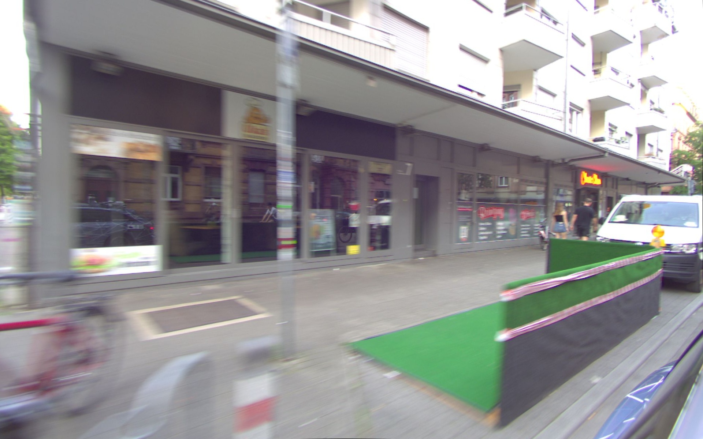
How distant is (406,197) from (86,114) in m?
6.83

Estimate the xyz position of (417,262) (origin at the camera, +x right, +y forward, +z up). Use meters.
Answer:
(1.78, 9.16, -1.15)

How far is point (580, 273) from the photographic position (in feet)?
21.8

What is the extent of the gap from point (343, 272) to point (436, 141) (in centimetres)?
487

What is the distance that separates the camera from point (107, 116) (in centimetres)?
529

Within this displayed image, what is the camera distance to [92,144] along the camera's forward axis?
5.25m

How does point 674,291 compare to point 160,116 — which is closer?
point 160,116

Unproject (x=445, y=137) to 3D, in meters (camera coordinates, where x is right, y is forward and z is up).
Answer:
(2.83, 10.40, 2.15)

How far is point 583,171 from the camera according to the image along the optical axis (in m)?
16.8

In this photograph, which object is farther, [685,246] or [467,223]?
[467,223]

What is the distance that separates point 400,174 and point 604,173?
49.8 ft

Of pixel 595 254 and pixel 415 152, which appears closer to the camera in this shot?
pixel 595 254

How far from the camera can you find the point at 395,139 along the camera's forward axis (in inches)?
357

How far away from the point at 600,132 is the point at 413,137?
13857mm

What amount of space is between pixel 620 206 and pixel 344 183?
724cm

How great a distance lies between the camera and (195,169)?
11.0 metres

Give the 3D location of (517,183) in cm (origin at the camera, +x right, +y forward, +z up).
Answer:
(630, 1341, 114)

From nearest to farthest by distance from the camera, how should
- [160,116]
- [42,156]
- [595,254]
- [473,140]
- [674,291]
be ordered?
[42,156] < [160,116] < [595,254] < [674,291] < [473,140]

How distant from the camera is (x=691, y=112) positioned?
52.7m

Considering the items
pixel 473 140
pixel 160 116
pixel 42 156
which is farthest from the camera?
pixel 473 140

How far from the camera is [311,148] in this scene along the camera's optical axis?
7495 mm

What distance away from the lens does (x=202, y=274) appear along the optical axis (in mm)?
6213

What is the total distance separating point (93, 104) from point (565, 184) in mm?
16890
